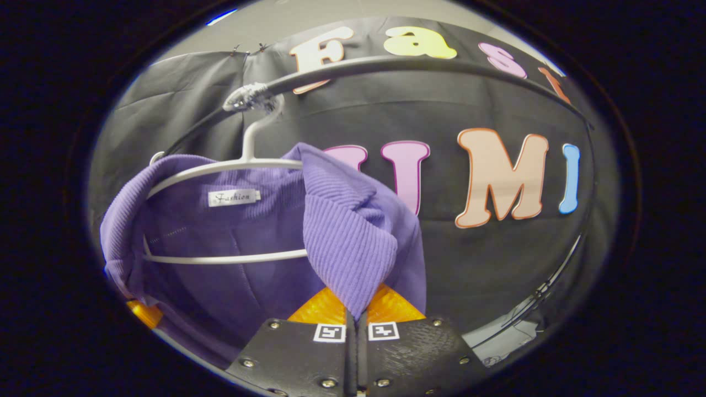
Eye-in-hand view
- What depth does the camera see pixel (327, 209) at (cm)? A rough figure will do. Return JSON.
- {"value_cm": 12}
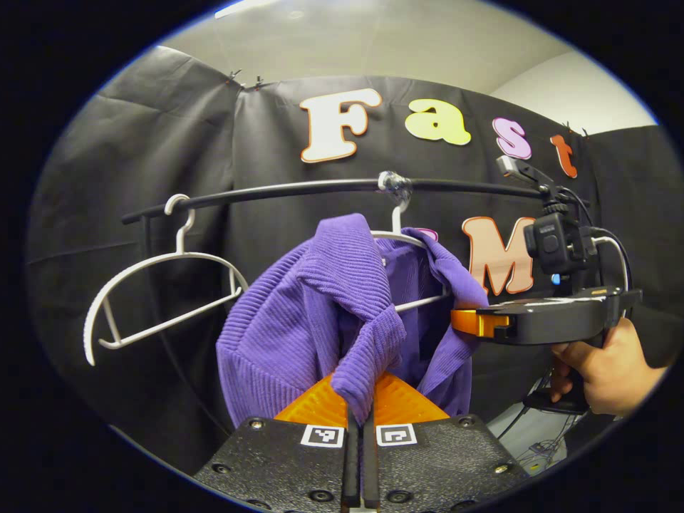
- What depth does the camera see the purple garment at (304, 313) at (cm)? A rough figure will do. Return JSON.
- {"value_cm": 14}
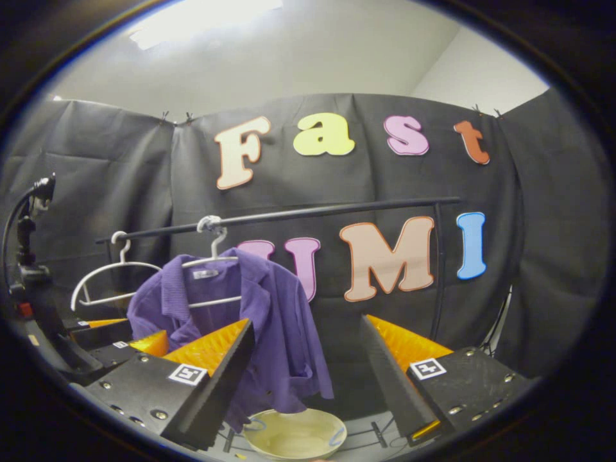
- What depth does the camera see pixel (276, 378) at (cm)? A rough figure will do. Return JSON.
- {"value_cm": 37}
